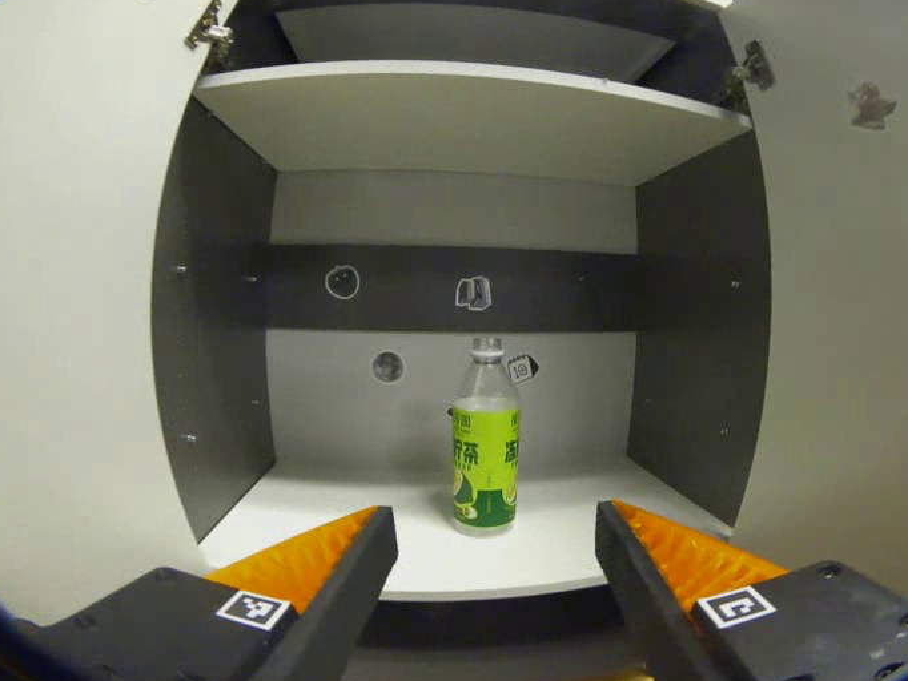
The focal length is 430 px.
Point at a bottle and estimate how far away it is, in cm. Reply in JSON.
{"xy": [487, 401], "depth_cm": 37.0}
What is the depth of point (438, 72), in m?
0.294
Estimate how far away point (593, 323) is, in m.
0.578
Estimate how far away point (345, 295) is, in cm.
52.1
